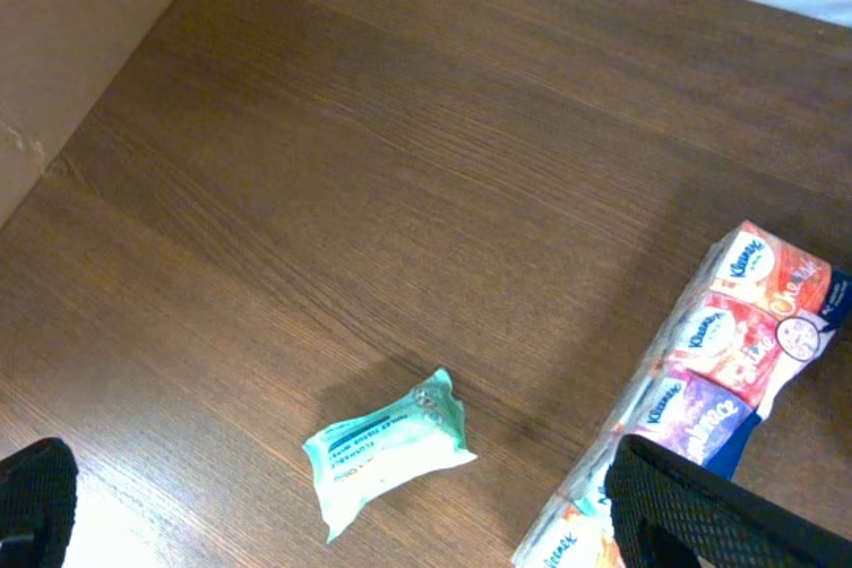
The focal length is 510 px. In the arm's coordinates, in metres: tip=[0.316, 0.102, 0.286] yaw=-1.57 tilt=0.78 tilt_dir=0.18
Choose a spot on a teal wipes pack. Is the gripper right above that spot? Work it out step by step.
Teal wipes pack: pixel (385, 447)
Spot straight below the gripper: (427, 454)
Error right in the image ≈ -0.027 m
Error up in the image ≈ 0.004 m
Image right, in the arm's axes = (cos(yaw), sin(yaw)) = (cos(-1.57), sin(-1.57)) = (0.001, -1.000)
Image up, in the arm's axes = (-sin(yaw), cos(yaw)) = (1.000, 0.001)
Move = error right · image right + error up · image up = -0.027 · (0.001, -1.000) + 0.004 · (1.000, 0.001) = (0.004, 0.027) m
New position = tip + move = (0.316, 0.102) + (0.004, 0.027) = (0.320, 0.129) m
Length of the move = √(0.004² + 0.027²) = 0.027 m
Lined up (within 0.02 m)? 0.027 ≥ 0.02, so no
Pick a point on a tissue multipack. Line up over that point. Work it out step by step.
Tissue multipack: pixel (718, 371)
Spot straight below the gripper: (427, 454)
Error right in the image ≈ 0.174 m
Error up in the image ≈ 0.047 m
Image right, in the arm's axes = (cos(yaw), sin(yaw)) = (cos(-1.57), sin(-1.57)) = (0.001, -1.000)
Image up, in the arm's axes = (-sin(yaw), cos(yaw)) = (1.000, 0.001)
Move = error right · image right + error up · image up = 0.174 · (0.001, -1.000) + 0.047 · (1.000, 0.001) = (0.047, -0.174) m
New position = tip + move = (0.316, 0.102) + (0.047, -0.174) = (0.363, -0.072) m
Length of the move = √(0.047² + (-0.174)²) = 0.180 m
Lined up already (within 0.02 m)? 0.180 ≥ 0.02, so no
